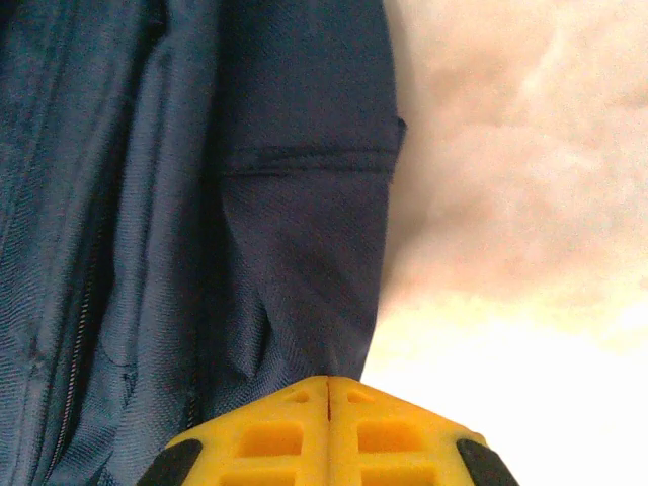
From the look of it, the spot at pixel (613, 408) is 111 mm from the camera.
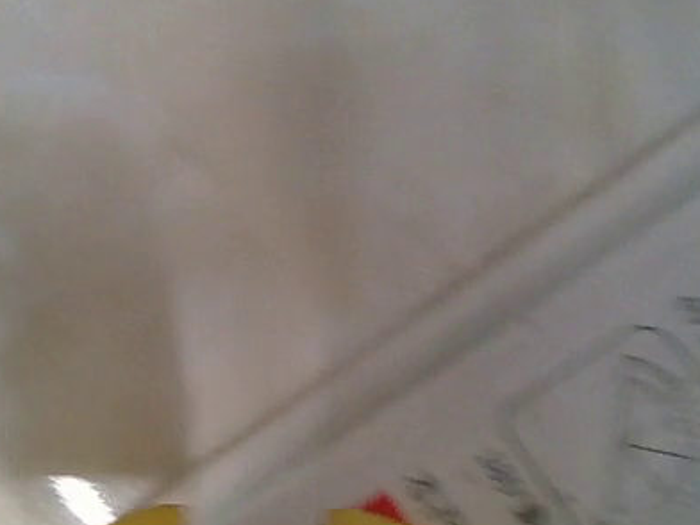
From the look of it, the spot at pixel (524, 61) is 91 mm from the camera.
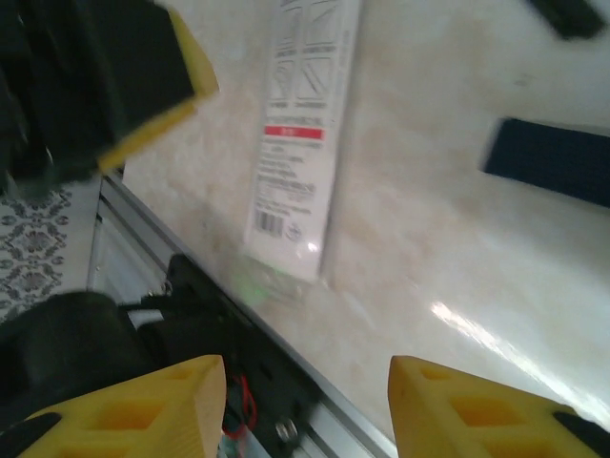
From the look of it, the spot at pixel (593, 225) is 147 mm from the camera.
